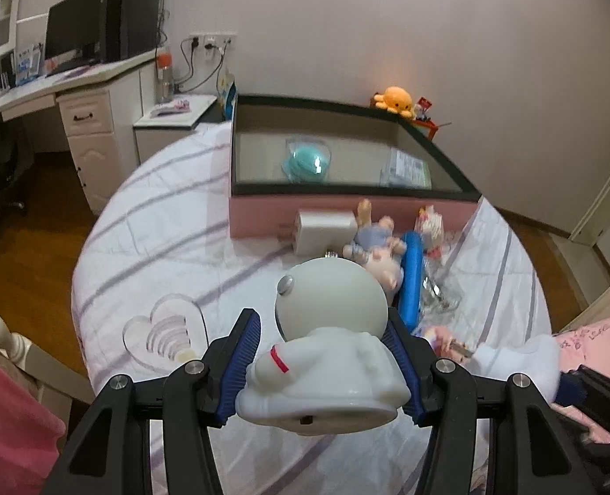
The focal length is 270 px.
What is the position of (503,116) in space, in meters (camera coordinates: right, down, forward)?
(1.224, -0.817, 1.202)

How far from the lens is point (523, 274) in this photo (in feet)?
0.891

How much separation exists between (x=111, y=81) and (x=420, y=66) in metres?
1.409

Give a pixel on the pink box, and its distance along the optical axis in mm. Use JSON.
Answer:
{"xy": [264, 217], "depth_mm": 226}

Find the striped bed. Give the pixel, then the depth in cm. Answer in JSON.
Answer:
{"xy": [169, 236], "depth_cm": 22.0}

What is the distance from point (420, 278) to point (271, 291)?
11.7 cm

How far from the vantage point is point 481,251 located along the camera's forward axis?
0.285m

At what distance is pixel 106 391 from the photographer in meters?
0.059

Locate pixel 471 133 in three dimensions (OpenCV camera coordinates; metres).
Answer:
(1.016, -0.700, 1.328)

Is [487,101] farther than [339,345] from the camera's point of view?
Yes

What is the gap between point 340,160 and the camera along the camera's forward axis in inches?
14.02

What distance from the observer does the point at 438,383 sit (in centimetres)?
6.8

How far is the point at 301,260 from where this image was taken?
0.764 feet

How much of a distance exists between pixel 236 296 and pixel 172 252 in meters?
0.069

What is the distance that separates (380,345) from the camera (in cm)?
8.0

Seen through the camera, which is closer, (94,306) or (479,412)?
(479,412)

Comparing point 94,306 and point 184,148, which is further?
point 184,148

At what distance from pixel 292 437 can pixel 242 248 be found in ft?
0.506

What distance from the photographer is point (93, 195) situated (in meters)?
1.003
